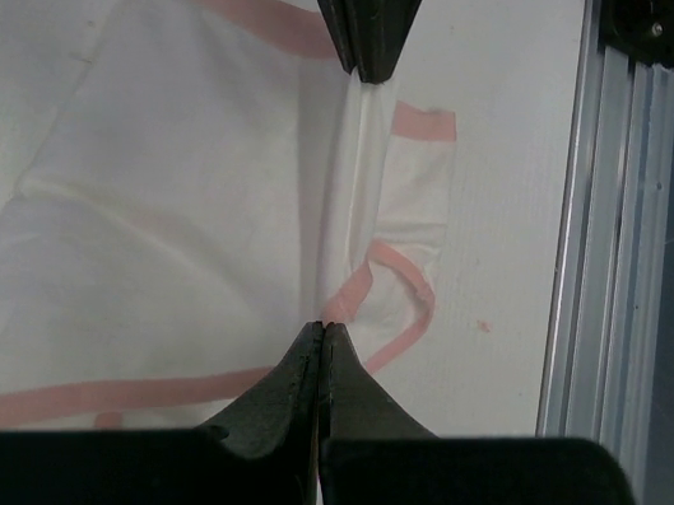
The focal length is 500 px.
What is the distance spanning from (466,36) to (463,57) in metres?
0.014

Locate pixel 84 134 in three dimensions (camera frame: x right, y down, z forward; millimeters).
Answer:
(-100, -47, 200)

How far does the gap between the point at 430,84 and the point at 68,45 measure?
17.2 cm

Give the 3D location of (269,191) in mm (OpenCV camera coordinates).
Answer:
(-31, -28, 227)

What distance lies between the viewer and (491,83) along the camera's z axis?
284mm

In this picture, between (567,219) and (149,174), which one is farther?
(567,219)

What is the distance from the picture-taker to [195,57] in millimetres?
218

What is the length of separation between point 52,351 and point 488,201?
0.223 m

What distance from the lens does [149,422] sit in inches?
8.04

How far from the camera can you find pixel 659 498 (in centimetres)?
31.1

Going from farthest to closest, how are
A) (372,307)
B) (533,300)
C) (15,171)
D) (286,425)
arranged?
(533,300)
(372,307)
(15,171)
(286,425)

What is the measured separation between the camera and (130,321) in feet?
0.668

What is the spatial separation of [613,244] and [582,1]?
16.2cm

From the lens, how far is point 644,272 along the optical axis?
0.318 metres

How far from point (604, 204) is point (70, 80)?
0.992 feet

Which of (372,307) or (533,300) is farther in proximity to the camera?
(533,300)

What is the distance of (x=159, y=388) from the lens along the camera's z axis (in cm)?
20.6

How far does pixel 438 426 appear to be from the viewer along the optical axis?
0.846 ft

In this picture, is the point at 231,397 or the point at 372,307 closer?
the point at 231,397

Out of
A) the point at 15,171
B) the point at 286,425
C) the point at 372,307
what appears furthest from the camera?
the point at 372,307

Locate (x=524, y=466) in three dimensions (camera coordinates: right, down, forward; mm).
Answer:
(12, 14, 32)

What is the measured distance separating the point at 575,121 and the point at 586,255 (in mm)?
86

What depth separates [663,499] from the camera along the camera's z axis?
312 mm
